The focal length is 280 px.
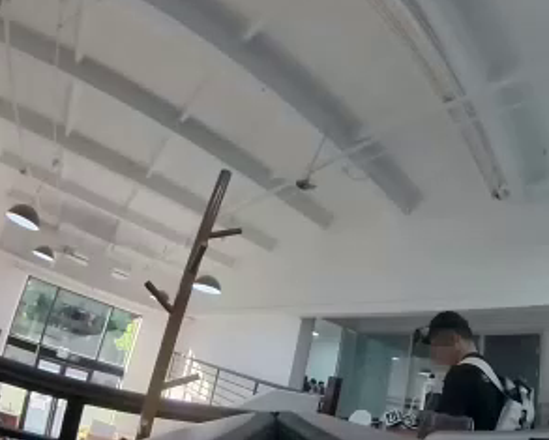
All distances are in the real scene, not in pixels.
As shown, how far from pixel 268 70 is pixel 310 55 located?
0.398 m

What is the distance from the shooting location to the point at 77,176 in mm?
4617

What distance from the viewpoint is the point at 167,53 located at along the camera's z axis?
9.097 ft

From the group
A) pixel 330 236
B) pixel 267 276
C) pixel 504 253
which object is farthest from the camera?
pixel 267 276

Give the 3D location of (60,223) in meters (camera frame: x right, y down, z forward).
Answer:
(-4.606, -0.084, 5.337)

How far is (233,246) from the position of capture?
18.949ft

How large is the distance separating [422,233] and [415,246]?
0.668ft

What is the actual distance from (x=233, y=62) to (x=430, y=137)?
2.014m

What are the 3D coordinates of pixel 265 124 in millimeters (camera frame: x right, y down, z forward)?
(-111, -1146, 3378)

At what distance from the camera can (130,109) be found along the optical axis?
3.479 m

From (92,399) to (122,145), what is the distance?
4.136m

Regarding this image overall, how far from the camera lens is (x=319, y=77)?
2588 millimetres

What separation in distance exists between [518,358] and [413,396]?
6.142 feet

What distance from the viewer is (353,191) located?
389.9 centimetres

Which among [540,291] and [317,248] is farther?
[317,248]

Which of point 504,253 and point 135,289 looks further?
point 135,289

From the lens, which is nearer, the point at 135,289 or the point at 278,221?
the point at 278,221

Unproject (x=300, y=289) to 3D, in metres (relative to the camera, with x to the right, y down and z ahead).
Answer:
(0.451, 1.181, 4.707)

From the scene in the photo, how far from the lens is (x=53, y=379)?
0.704m

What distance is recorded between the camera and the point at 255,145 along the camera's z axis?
3.745 m

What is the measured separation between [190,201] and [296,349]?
317.2 centimetres

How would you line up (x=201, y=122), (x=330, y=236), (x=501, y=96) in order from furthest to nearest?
(x=330, y=236)
(x=201, y=122)
(x=501, y=96)

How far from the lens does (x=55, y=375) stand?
0.720m
